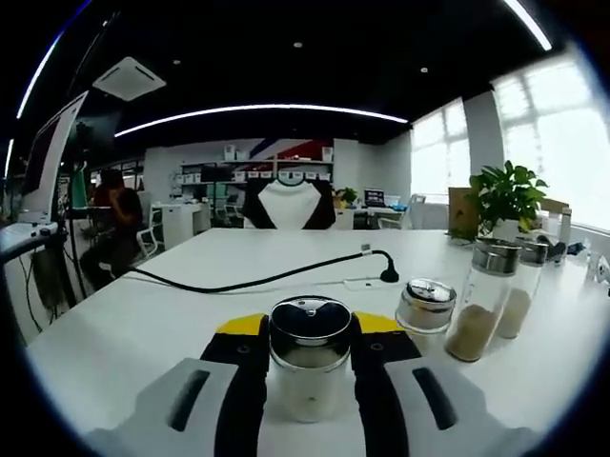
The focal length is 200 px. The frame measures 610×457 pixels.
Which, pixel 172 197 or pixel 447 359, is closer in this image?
pixel 447 359

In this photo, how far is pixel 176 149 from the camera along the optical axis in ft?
14.23

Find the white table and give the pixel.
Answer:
(143, 328)

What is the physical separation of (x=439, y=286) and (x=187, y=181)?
18.597 ft

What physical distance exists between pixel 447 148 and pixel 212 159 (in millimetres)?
5251

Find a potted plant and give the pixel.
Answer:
(504, 195)

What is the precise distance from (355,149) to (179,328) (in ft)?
17.42

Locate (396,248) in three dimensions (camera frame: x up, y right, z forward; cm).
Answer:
(-7.2, 27.3, 60.2)

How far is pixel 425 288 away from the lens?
0.402ft

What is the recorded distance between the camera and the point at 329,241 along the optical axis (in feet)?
2.25

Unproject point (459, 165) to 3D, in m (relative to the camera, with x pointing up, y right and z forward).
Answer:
(0.928, 2.246, 2.305)

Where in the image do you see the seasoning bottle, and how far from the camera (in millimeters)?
(308,376), 85 millimeters

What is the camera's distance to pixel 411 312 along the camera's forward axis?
0.370ft

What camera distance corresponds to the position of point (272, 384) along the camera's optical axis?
12.4 centimetres

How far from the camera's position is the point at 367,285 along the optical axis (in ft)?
1.09

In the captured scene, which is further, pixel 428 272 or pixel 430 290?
pixel 428 272

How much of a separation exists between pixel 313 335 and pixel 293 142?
204.73 inches

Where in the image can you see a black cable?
[257,280]

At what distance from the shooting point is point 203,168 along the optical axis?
3039 millimetres

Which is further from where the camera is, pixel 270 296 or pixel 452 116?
pixel 452 116

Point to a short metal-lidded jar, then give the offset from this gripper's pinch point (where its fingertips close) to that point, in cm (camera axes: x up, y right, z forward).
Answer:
(423, 307), offset (-0.2, 7.5, -1.7)

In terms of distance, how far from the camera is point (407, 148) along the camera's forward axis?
12.184ft
